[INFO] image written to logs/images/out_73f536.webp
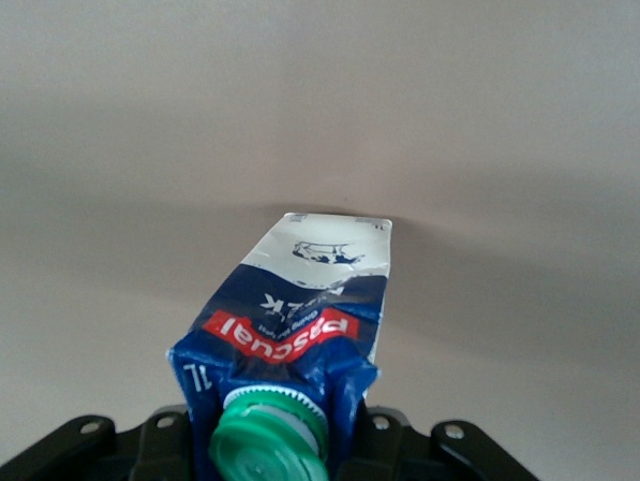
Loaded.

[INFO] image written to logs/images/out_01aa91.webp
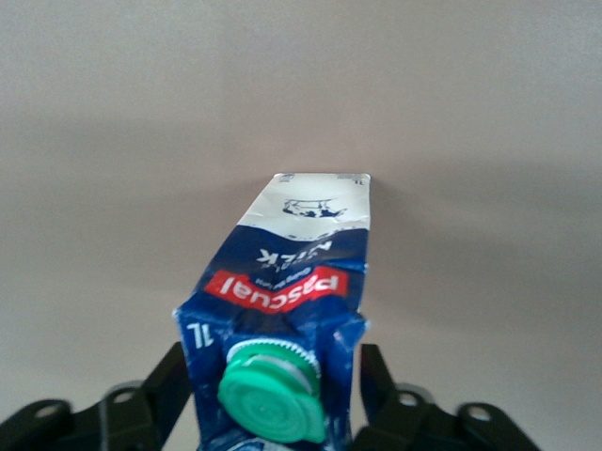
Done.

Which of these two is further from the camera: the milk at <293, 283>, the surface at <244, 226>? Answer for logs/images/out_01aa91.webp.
the surface at <244, 226>
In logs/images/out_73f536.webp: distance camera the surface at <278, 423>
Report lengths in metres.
0.103 m
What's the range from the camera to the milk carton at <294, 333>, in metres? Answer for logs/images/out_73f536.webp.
0.129 m
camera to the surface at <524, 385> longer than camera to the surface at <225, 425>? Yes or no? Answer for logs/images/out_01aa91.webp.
yes
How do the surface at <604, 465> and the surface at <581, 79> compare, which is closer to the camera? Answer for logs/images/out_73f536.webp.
the surface at <581, 79>
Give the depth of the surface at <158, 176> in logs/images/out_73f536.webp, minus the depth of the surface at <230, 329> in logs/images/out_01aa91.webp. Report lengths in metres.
0.214 m
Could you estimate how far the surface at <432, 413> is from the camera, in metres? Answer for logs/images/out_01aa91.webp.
0.111 m
